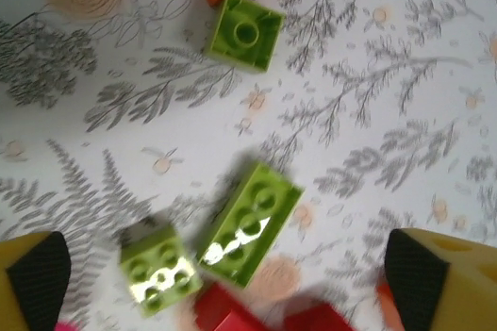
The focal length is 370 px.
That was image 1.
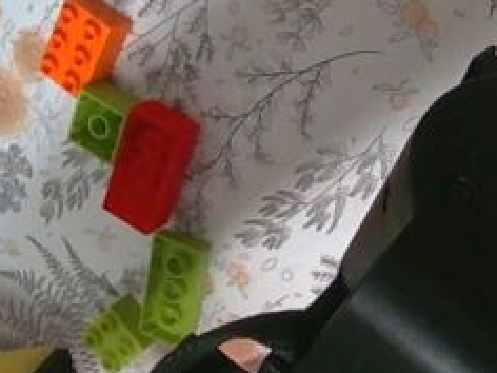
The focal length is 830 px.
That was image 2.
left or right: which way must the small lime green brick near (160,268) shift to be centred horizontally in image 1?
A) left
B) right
B
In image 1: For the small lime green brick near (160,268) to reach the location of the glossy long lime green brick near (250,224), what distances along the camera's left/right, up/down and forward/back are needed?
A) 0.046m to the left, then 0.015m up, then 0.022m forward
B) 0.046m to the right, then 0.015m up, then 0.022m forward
B
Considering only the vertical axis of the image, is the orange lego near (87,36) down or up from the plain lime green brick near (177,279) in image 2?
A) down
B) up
B
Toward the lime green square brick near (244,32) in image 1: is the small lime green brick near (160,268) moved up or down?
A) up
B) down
A
